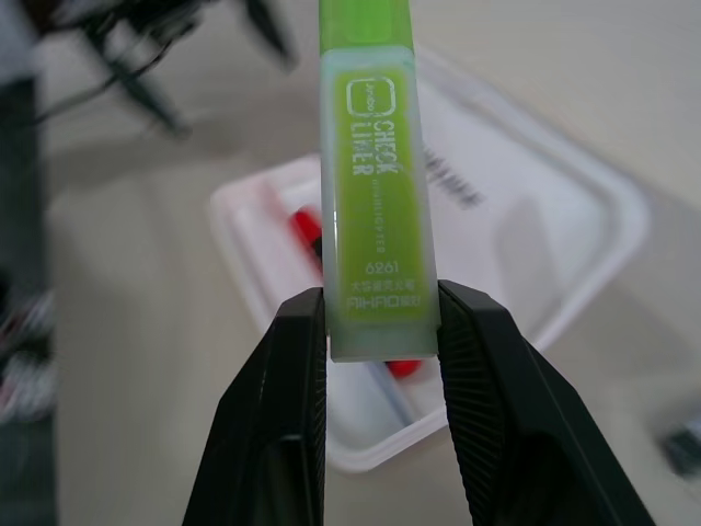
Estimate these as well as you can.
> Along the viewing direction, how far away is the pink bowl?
Pink bowl not visible
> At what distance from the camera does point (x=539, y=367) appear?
6.5 cm
